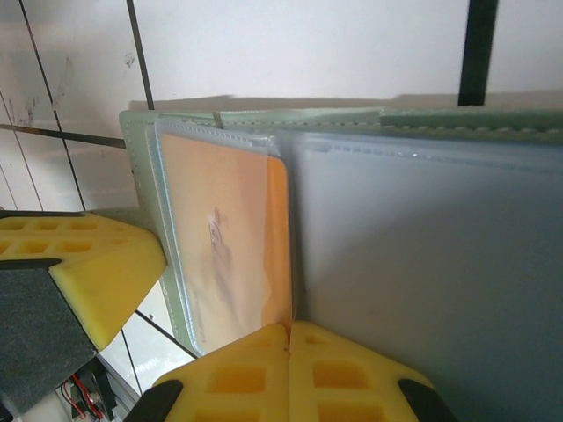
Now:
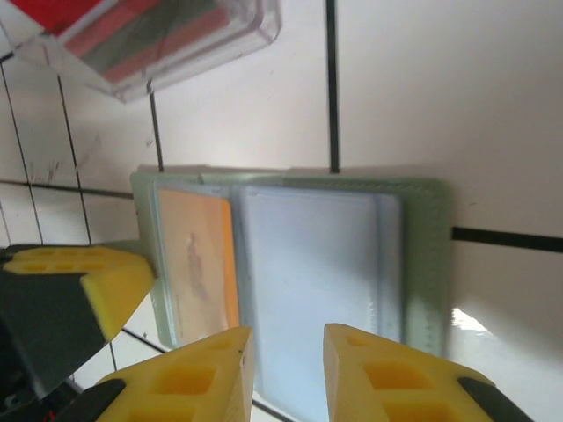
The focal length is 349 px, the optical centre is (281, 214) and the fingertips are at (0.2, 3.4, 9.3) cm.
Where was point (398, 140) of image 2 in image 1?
out of view
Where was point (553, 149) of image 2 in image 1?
out of view
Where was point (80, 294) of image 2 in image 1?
[53, 289]
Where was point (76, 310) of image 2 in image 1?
[50, 311]
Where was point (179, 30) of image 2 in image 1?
out of view
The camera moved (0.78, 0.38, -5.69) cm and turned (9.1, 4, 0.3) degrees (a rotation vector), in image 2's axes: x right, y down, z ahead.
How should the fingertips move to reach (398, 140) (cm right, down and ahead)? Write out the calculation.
Match in image 1: out of view, so can't triangulate
Estimated depth: about 10.2 cm
Right of the camera = (x - centre x) * depth / focal length = (398 - 281) * 10.2 / 349 = 3.4 cm
Down from the camera = (y - centre y) * depth / focal length = (140 - 214) * 10.2 / 349 = -2.2 cm
From the fingertips = (right, down, depth) - fingertips = (3.4, -2.2, 10.2) - (0.2, 3.4, 9.3) = (3.2, -5.6, 0.9) cm
Between the fingers? no
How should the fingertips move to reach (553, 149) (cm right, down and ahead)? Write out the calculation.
Match in image 1: out of view, so can't triangulate
Estimated depth: about 8.1 cm
Right of the camera = (x - centre x) * depth / focal length = (553 - 281) * 8.1 / 349 = 6.3 cm
Down from the camera = (y - centre y) * depth / focal length = (149 - 214) * 8.1 / 349 = -1.5 cm
From the fingertips = (right, down, depth) - fingertips = (6.3, -1.5, 8.1) - (0.2, 3.4, 9.3) = (6.1, -4.9, -1.2) cm
Between the fingers? no
